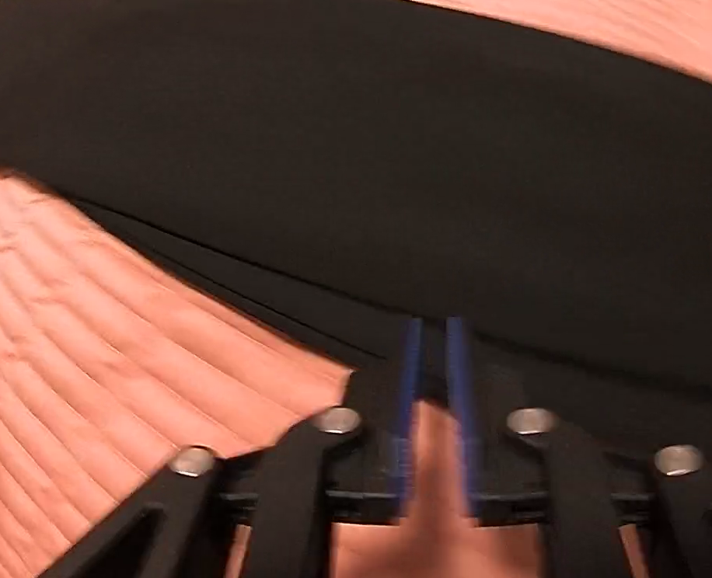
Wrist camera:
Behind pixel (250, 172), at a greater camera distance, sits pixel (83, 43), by 3.7 inches.
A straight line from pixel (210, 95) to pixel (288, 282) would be 5.3 inches long.
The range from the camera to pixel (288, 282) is 7.5 inches.
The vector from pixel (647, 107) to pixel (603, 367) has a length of 5.6 inches.
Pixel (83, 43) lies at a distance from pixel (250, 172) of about 9.7 inches.
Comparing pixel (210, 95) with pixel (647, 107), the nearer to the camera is pixel (647, 107).
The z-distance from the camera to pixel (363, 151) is 8.4 inches.
